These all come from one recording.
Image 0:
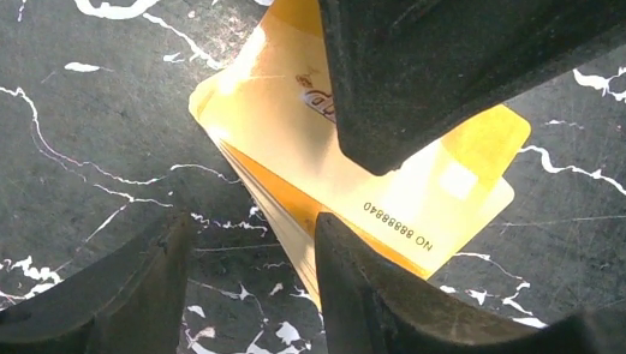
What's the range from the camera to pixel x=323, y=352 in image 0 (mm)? Approximately 174 mm.
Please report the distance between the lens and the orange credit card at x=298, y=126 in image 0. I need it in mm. Approximately 153 mm.
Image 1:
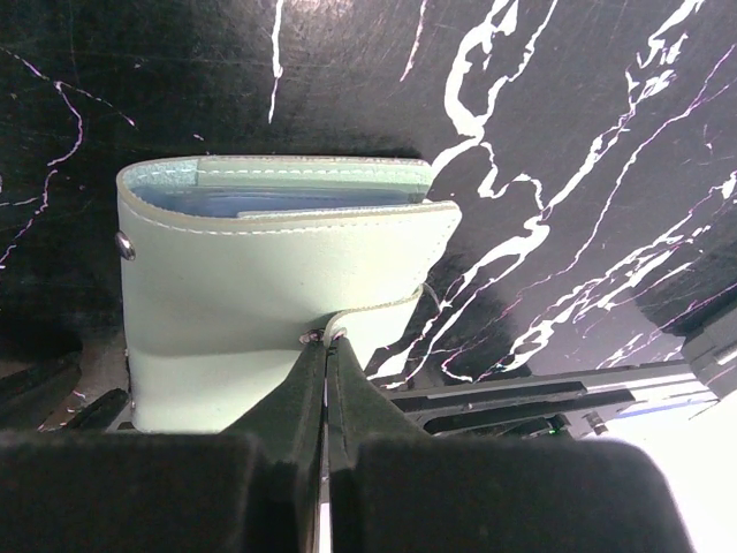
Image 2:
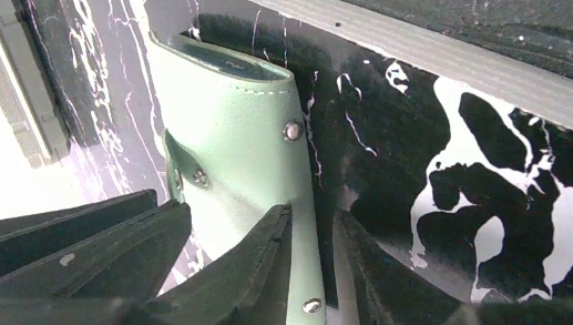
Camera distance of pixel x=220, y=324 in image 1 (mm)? Approximately 130 mm.
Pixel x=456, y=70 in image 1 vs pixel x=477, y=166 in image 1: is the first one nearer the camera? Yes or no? Yes.
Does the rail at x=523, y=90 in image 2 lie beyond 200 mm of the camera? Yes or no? No.
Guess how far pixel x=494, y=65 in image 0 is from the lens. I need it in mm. Approximately 95 mm.
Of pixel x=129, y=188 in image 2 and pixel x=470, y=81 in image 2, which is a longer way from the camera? Pixel x=129, y=188 in image 2.
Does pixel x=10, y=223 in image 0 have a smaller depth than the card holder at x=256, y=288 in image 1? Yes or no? No.
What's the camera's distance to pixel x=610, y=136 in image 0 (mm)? Approximately 177 mm.
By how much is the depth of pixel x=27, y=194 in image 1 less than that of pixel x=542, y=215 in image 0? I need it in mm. 82 mm.
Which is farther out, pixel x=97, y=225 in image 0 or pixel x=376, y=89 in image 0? Pixel x=97, y=225 in image 0.
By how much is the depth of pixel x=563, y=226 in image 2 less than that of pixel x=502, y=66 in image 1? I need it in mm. 27 mm.
